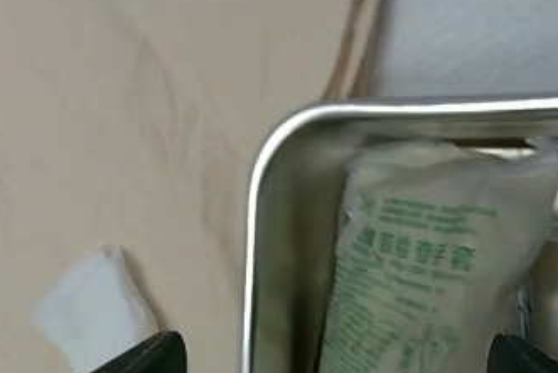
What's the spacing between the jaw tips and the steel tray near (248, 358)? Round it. roughly 7 centimetres
